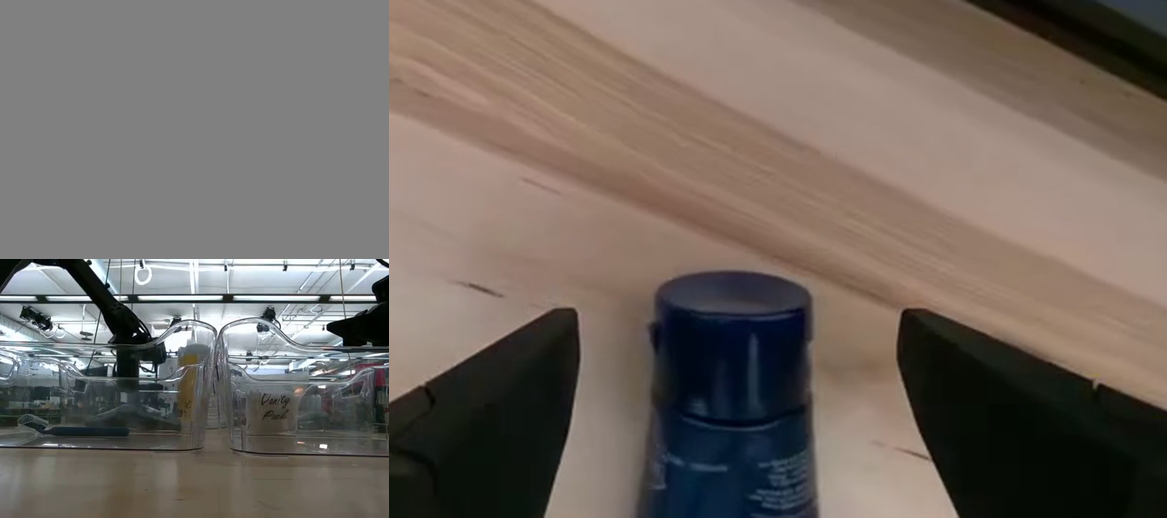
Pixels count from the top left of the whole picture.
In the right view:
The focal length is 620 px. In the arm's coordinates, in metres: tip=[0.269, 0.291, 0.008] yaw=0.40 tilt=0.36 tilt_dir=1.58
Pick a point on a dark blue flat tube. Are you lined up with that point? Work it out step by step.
Dark blue flat tube: pixel (731, 440)
Going straight down, the gripper lands at: (745, 341)
Offset right in the picture: about -0.004 m
Offset up in the picture: about -0.016 m
Picture right, in the arm's axes = (cos(yaw), sin(yaw)) = (cos(0.40), sin(0.40)) = (0.921, 0.389)
Picture up, in the arm's axes = (-sin(yaw), cos(yaw)) = (-0.389, 0.921)
Move = offset right * picture right + offset up * picture up = -0.004 * (0.921, 0.389) + (-0.016) * (-0.389, 0.921) = (0.003, -0.016) m
New position = tip + move = (0.269, 0.291) + (0.003, -0.016) = (0.272, 0.275) m
Length of the move = sqrt(0.003^2 + (-0.016)^2) = 0.016 m
Lined up (within 0.02 m)? 0.016 < 0.02, so yes
